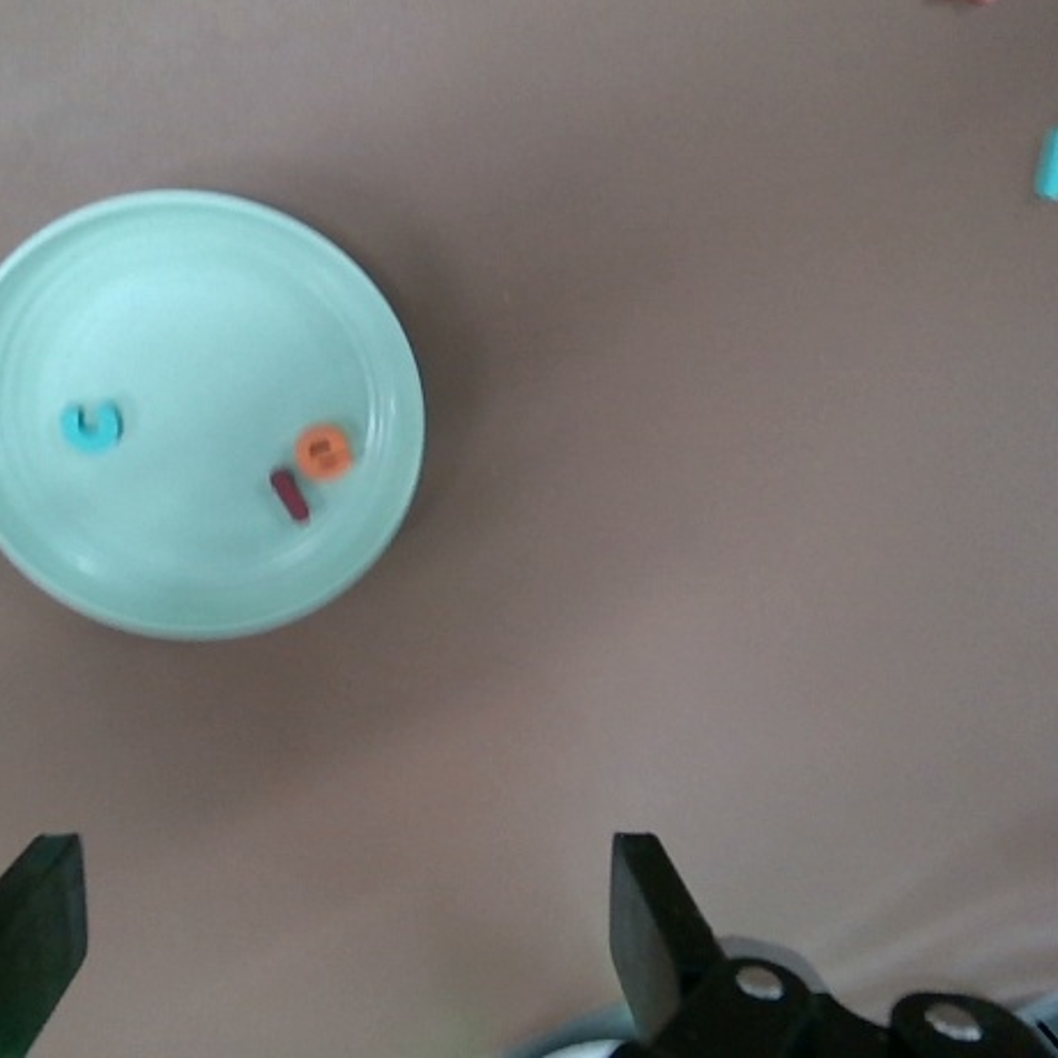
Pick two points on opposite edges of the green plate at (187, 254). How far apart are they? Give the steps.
True size ≈ 19.8 cm
Edge pixels: (186, 192), (186, 638)
Size in the image = 638 - 192 = 446 px
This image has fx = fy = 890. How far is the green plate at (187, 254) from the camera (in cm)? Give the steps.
Depth = focal length * true size / size in the image = 890 * 19.8 / 446 = 39.5 cm
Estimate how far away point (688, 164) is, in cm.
39.3
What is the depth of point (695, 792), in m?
0.54
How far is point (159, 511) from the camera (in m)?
0.41
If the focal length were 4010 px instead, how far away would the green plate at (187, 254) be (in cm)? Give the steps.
Depth = focal length * true size / size in the image = 4010 * 19.8 / 446 = 178.0 cm
